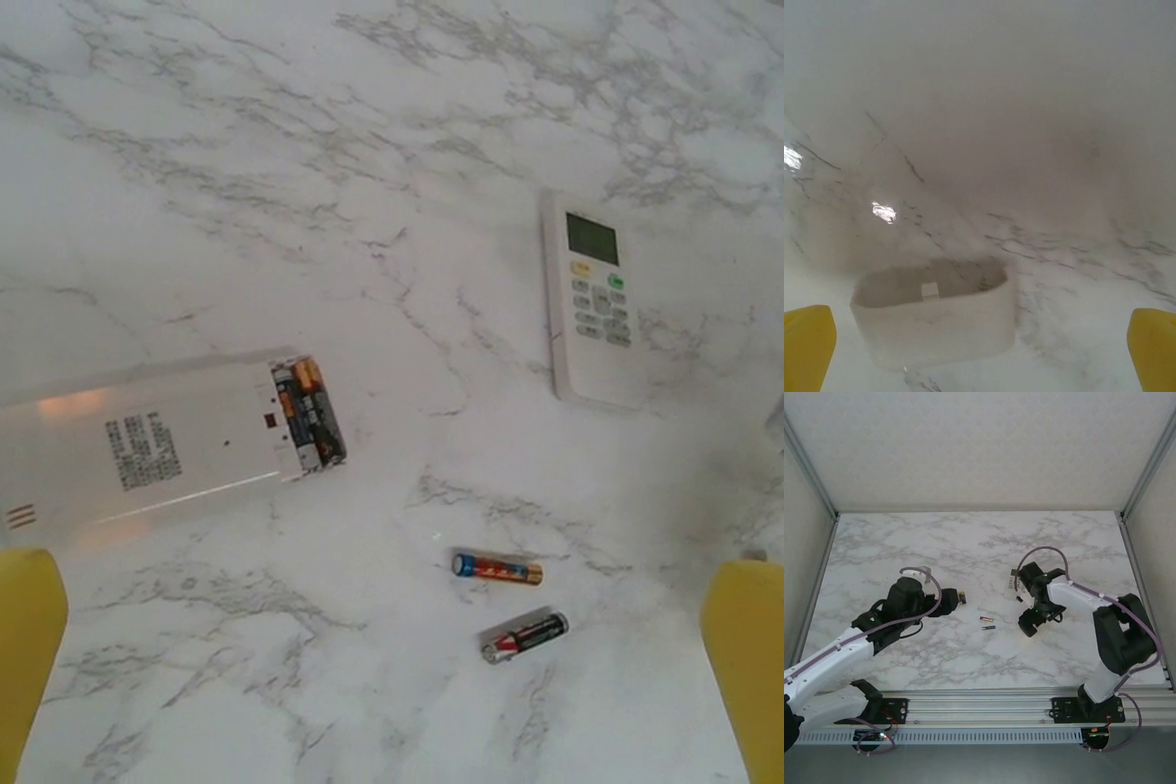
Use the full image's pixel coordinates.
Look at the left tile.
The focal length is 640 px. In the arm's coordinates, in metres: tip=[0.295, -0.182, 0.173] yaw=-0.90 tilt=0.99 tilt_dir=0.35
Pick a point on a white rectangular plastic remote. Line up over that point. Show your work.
White rectangular plastic remote: at (136, 450)
Where the gripper would land: (192, 626)
Offset right in the picture: about -0.030 m
Offset up in the picture: about 0.057 m
Picture right, in the arm's axes = (cos(yaw), sin(yaw)) = (cos(-0.90), sin(-0.90)) = (0.622, -0.783)
Picture up, in the arm's axes = (-sin(yaw), cos(yaw)) = (0.783, 0.622)
Move = offset right * picture right + offset up * picture up = -0.030 * (0.622, -0.783) + 0.057 * (0.783, 0.622) = (0.026, 0.059) m
Target = tip + move = (0.295, -0.182) + (0.026, 0.059) = (0.321, -0.123) m
Length of the move = sqrt(0.026^2 + 0.059^2) = 0.064 m
Lined up before the move (within 0.02 m)? 0.064 >= 0.02, so no
